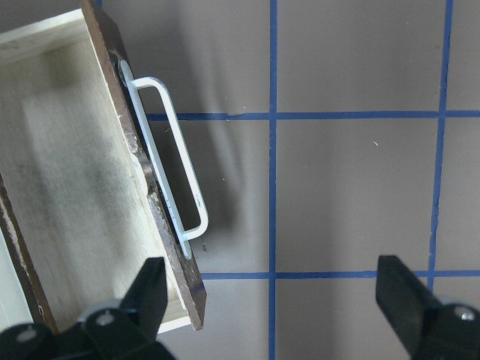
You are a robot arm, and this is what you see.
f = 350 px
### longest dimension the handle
16 centimetres

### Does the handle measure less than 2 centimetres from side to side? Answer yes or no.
no

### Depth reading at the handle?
33 centimetres

